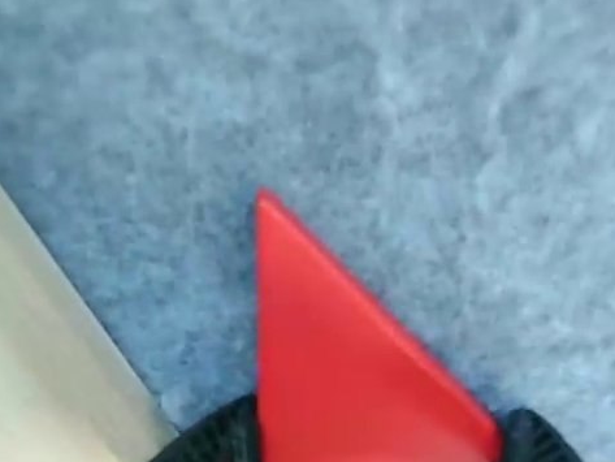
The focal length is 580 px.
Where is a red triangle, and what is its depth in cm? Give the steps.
Location: (375, 436)
Edges: (259, 405), (475, 401)
Span in pixels = sqrt((475 - 259)**2 + (405 - 401)**2) = 216 px
True span ~ 4.0 cm
Distance from the camera = focal length * true span / span in pixels = 580 * 4.0 / 216 = 10.7 cm
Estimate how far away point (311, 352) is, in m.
0.106
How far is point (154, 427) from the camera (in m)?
0.116
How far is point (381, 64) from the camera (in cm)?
9.5
